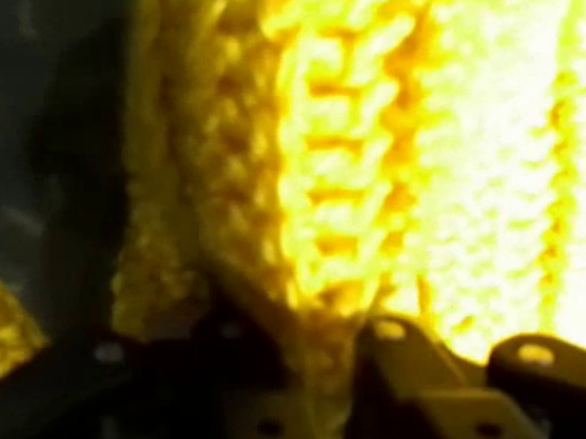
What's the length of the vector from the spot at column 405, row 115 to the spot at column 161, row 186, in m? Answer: 0.040
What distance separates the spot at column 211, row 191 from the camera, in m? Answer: 0.134
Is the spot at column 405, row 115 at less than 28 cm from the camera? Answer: Yes
